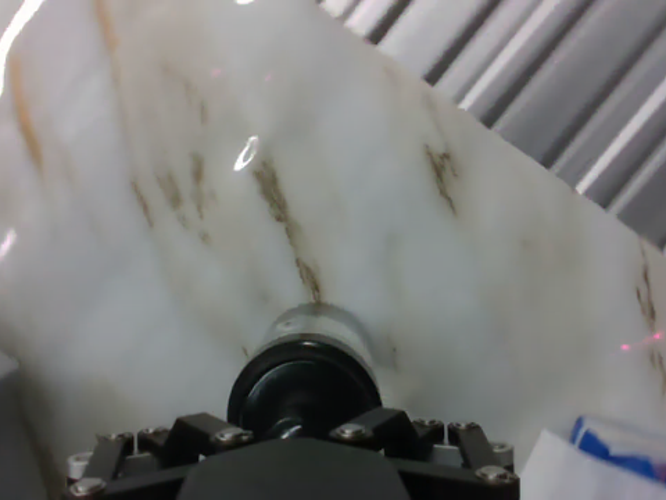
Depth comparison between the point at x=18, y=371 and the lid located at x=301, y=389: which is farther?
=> The point at x=18, y=371.
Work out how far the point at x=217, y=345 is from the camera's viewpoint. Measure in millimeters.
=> 368 mm.
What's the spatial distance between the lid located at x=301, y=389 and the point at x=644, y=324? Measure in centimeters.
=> 22 cm.
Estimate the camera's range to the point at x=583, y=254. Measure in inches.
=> 14 in.
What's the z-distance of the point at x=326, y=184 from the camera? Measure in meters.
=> 0.36 m.
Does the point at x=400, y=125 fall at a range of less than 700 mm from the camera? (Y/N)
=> Y.
